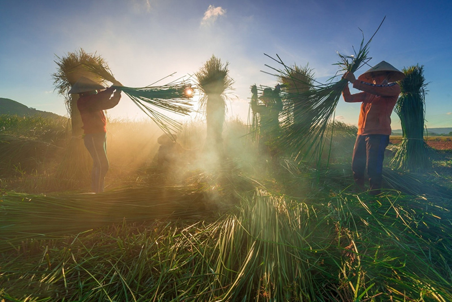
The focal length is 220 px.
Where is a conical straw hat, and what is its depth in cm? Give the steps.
Position in the image: (382, 69)
Opposite edges: (357, 77), (403, 72)
Size in pixels = sqrt((403 - 357)^2 + (77 - 72)^2) = 46 px
True size: about 52.5 cm
Distance from the camera = focal length * true size / size in pixels = 220 * 52.5 / 46 = 251.1 cm
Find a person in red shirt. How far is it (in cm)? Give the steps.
Position in the image: (373, 121)
Opposite edges: (369, 193), (378, 63)
Size in pixels = sqrt((378 - 369)^2 + (193 - 63)^2) = 130 px
True size: about 147.1 cm
Distance from the camera = focal length * true size / size in pixels = 220 * 147.1 / 130 = 248.9 cm
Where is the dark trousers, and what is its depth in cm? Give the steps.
Position in the image: (98, 159)
Opposite edges: (96, 133), (99, 192)
Size in pixels = sqrt((99 - 96)^2 + (192 - 133)^2) = 59 px
True size: about 77.3 cm
Distance from the camera = focal length * true size / size in pixels = 220 * 77.3 / 59 = 288.2 cm
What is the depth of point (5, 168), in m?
4.09
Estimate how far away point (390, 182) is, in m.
2.90
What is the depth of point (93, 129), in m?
2.84
